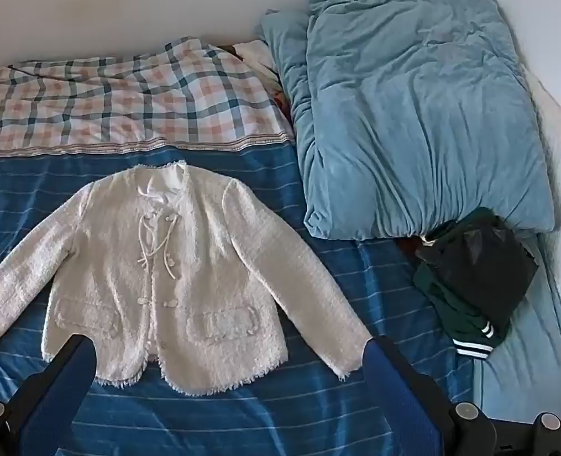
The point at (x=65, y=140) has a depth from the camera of 82 centimetres.
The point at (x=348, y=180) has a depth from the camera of 75 centimetres.
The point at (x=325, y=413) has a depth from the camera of 59 centimetres.
